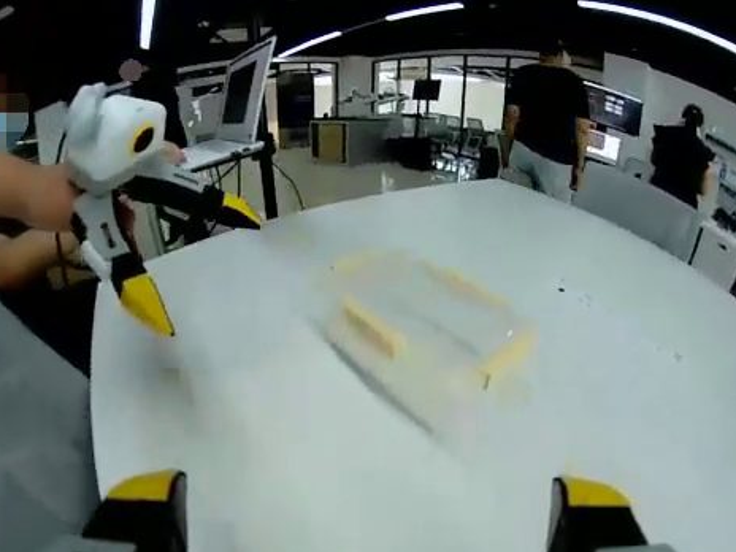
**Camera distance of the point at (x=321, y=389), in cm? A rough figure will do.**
28cm from the camera.

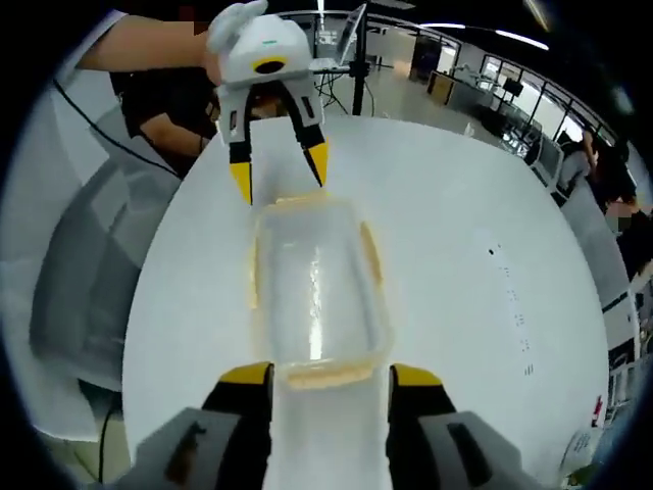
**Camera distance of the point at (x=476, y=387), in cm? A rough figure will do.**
18cm from the camera.

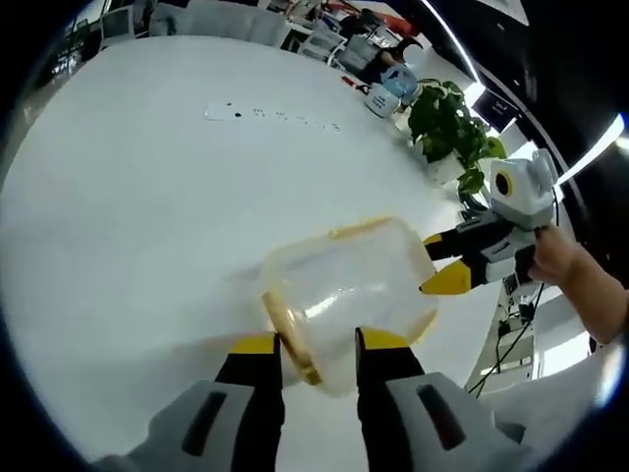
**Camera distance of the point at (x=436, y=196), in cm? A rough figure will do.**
53cm from the camera.

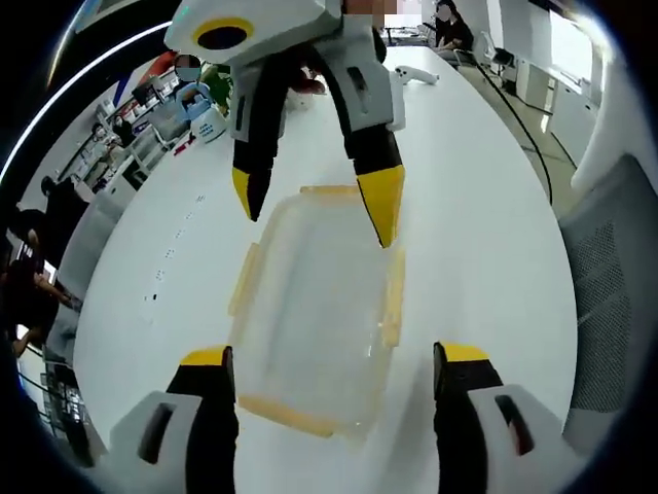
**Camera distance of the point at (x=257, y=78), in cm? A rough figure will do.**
11cm from the camera.

